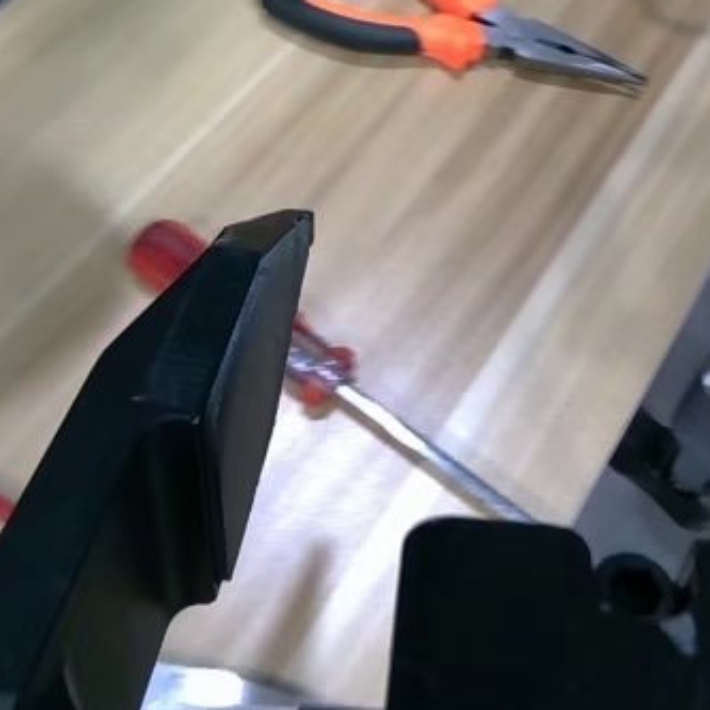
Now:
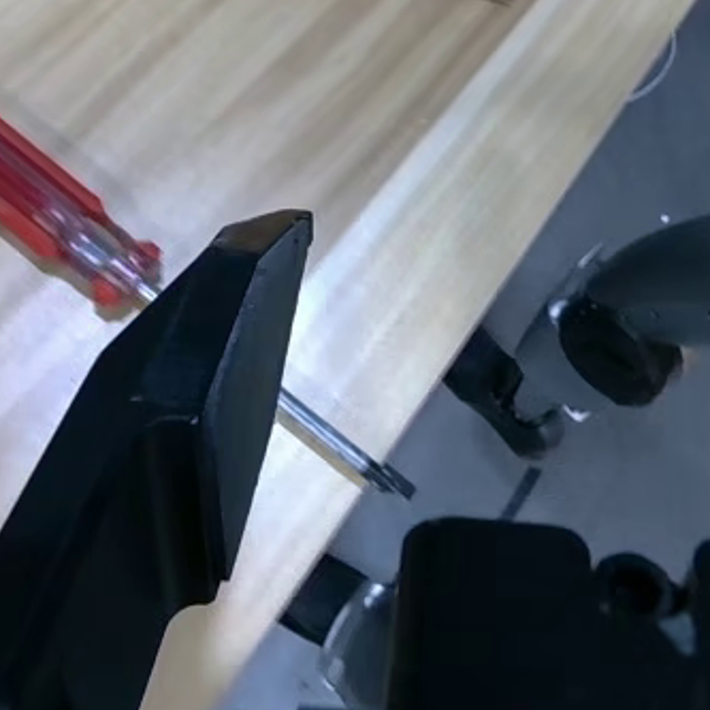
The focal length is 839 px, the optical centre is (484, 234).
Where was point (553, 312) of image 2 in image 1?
[707, 381]
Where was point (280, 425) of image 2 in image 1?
[470, 505]
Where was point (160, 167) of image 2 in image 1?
[346, 278]
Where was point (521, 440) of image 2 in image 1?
[683, 511]
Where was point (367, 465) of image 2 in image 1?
hidden
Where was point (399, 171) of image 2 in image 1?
[555, 262]
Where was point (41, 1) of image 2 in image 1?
[237, 144]
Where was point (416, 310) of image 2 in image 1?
[584, 390]
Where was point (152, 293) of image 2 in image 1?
[350, 391]
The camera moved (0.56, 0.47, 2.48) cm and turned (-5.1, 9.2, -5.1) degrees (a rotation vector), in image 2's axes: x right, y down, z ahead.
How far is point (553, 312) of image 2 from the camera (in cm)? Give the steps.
Same point in image 1: (707, 381)
Lens distortion: small
Without the rotation = (707, 381) rotated by (5.1, -9.2, 5.1) degrees = (556, 315)
Parallax in x = 556 − 553 = 3 px, too small to triangulate
Depth by eye ≈ 69.7 cm
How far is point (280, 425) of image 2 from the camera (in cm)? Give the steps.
Same point in image 1: (470, 505)
Lens distortion: small
Without the rotation = (470, 505) rotated by (5.1, -9.2, 5.1) degrees = (315, 420)
Parallax in x = 315 − 280 = 35 px
Pixels from centre = 315 − 484 = -169 px
Depth = (focal length × move right − pixels from centre × move ahead) ÷ parallax = (839 × 0.56 − (-169) × 2.48) ÷ 35 = (469.84 − (-419.12)) ÷ 35 = 888.96 ÷ 35 = 25.4 cm
